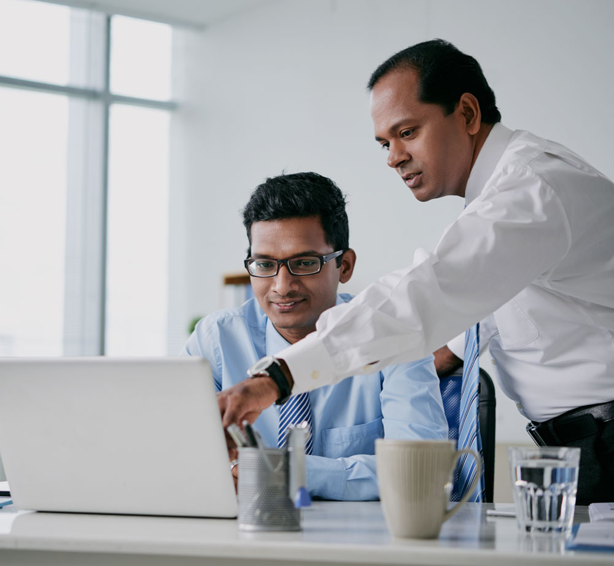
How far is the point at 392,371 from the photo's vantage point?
5.45ft

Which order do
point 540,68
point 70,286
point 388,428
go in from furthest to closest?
point 70,286, point 540,68, point 388,428

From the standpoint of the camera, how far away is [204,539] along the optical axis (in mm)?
899

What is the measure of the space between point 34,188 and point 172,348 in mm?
1527

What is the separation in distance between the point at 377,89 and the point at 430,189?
0.82 feet

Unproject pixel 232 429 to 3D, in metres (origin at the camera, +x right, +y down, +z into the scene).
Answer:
(-0.10, 0.19, 1.01)

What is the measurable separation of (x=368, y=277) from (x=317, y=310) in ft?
8.72

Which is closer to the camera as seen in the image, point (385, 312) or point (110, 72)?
point (385, 312)

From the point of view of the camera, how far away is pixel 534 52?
3598 mm

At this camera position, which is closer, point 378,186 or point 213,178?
point 378,186

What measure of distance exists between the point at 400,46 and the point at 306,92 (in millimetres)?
843

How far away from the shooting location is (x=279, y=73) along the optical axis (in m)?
5.13

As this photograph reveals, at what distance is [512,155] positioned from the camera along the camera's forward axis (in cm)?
140

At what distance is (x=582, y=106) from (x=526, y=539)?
2.86 meters

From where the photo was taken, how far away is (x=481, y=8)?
3.85 meters

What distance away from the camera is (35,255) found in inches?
210

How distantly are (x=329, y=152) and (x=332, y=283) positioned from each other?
304 centimetres

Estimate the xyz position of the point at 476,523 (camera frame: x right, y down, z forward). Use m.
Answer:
(0.24, 0.34, 1.06)

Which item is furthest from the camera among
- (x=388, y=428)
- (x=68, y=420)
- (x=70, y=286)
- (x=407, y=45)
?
(x=70, y=286)

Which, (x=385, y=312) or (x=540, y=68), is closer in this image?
(x=385, y=312)

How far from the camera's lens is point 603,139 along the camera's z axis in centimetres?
331

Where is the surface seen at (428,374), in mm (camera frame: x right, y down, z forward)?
(264, 199, 1646)

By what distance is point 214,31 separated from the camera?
5.70 m
